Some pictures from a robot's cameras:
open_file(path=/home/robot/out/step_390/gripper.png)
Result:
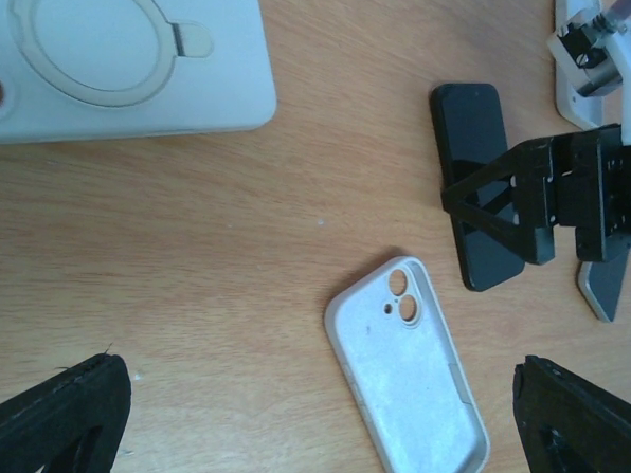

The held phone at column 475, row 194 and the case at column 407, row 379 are 12.8 cm apart.
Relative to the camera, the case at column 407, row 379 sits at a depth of 24.8 cm.
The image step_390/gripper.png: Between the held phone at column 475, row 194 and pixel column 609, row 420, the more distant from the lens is the held phone at column 475, row 194.
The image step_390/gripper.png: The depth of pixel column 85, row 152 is 16.4 cm.
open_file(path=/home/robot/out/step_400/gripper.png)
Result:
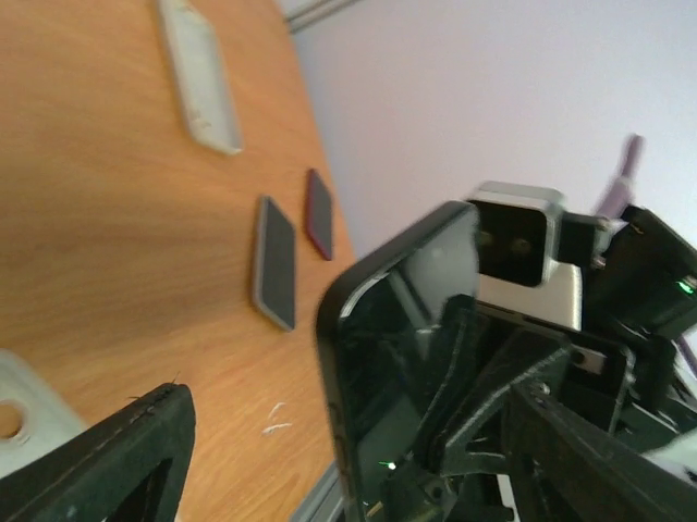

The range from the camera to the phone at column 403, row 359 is 11.7 cm.
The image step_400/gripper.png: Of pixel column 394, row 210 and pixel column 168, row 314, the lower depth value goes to pixel column 168, row 314.
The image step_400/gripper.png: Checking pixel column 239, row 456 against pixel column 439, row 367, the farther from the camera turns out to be pixel column 239, row 456.
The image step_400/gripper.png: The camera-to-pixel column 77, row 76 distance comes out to 28.1 cm.
